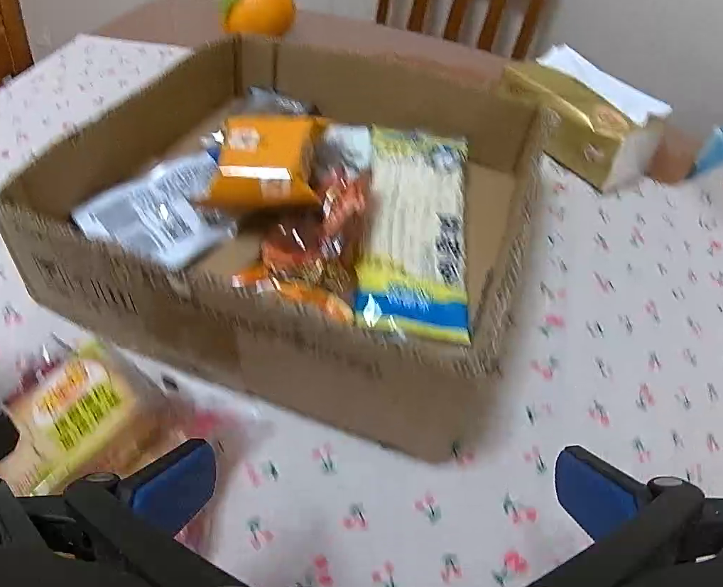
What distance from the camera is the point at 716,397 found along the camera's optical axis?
0.280 metres

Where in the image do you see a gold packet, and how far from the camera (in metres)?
[577,123], 0.388 metres

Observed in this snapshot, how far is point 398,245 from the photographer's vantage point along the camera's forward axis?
0.943ft

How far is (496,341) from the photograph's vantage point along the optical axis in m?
0.192

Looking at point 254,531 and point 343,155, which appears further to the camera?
point 343,155

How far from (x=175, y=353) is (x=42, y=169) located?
0.423 feet

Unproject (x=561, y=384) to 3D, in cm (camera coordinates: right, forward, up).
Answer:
(11.1, 27.6, -5.0)

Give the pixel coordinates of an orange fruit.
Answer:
[257,6]

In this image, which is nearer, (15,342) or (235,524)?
(235,524)

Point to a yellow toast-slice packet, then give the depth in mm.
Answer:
(72,414), 189 mm

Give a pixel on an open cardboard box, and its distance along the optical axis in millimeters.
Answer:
(335, 364), 200 millimeters

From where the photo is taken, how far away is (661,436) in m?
0.258

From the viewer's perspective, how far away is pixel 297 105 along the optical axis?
1.248ft

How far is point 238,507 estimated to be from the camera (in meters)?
0.215

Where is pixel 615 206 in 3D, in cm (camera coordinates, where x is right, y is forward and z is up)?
(20.8, 39.8, 7.5)

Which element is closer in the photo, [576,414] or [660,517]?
[660,517]

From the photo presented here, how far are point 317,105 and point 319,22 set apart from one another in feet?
0.852

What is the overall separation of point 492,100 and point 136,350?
0.934 feet

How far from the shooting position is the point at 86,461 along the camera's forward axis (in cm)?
17.5

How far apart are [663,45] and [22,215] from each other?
4.171ft

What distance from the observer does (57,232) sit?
20.7cm
